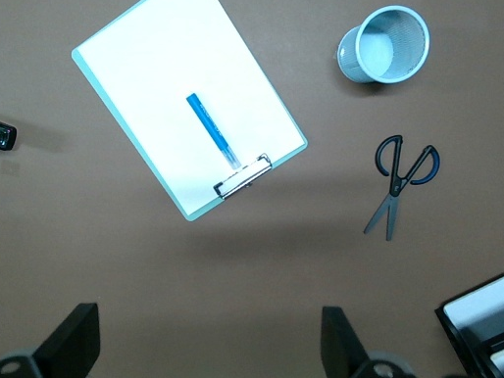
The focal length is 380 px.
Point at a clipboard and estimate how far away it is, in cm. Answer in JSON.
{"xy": [174, 48], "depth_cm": 54.9}
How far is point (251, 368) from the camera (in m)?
0.635
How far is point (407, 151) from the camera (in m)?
0.569
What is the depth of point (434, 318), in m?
0.613
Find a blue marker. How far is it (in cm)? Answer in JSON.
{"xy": [193, 100], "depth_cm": 55.1}
